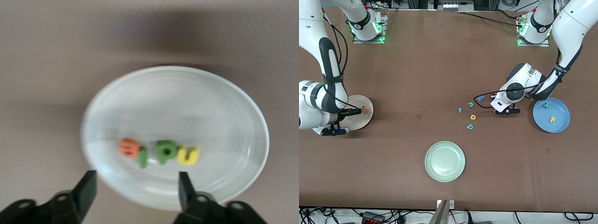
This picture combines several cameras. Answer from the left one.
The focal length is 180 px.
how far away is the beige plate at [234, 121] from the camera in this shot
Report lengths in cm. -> Around 18.8 cm.
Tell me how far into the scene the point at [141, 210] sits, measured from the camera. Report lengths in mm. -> Roughly 303 mm.
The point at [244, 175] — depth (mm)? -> 207 mm or so.
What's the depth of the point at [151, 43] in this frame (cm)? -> 16.9 cm or so.
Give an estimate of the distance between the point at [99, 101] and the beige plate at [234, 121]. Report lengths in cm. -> Straight line: 14.1 cm.
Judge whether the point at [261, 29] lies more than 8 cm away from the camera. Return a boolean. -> true
